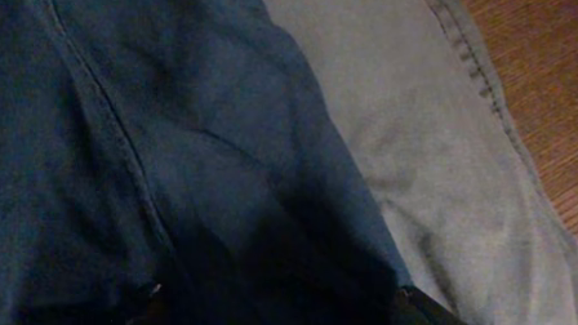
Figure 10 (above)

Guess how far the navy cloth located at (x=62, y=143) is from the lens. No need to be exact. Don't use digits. Ten centimetres
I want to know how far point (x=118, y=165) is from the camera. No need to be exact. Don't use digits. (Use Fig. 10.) Ten centimetres
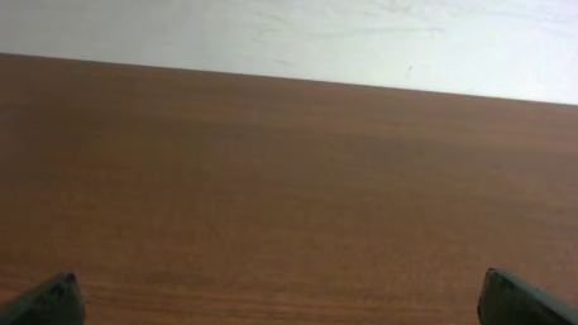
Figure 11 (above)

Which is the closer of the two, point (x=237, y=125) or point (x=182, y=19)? Point (x=237, y=125)
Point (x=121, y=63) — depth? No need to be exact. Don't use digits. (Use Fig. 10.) Ten centimetres
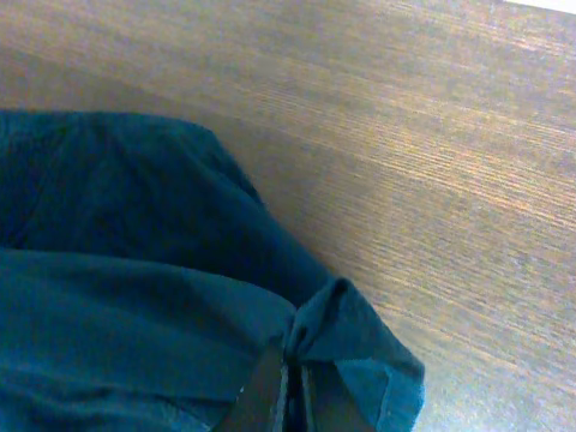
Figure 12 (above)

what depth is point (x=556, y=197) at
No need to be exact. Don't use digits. Twenty-five centimetres
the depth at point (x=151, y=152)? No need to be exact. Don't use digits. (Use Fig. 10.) Nine centimetres
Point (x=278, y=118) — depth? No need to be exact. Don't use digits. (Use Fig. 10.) Ten centimetres
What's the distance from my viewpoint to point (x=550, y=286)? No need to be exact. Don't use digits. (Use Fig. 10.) Ten centimetres
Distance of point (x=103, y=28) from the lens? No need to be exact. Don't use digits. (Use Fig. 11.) Sixty centimetres
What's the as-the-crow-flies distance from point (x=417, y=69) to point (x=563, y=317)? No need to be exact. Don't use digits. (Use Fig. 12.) Nineteen centimetres
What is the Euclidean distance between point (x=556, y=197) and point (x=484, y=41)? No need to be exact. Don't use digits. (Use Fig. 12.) Twelve centimetres
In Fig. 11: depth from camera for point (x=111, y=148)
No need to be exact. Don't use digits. Forty-four centimetres
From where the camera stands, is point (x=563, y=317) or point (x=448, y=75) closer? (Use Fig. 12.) Point (x=563, y=317)
